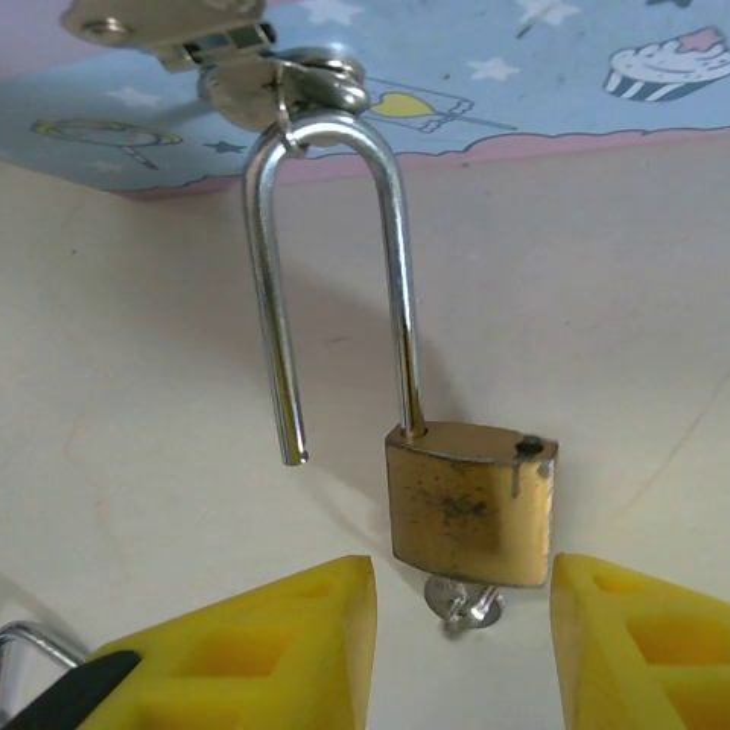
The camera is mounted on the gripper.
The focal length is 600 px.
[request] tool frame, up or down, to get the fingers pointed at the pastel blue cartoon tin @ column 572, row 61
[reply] The gripper should go up.
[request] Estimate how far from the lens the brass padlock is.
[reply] It's roughly 10.3 cm from the lens.
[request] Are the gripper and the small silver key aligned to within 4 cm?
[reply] Yes
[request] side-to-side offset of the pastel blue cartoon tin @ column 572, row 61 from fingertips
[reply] 1.4 cm right, more or less.
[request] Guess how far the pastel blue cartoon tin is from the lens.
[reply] Close to 7.8 cm.
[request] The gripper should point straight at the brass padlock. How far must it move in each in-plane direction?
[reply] That's 0.2 cm right and 0.5 cm up.
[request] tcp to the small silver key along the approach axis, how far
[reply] Something like 1.7 cm.
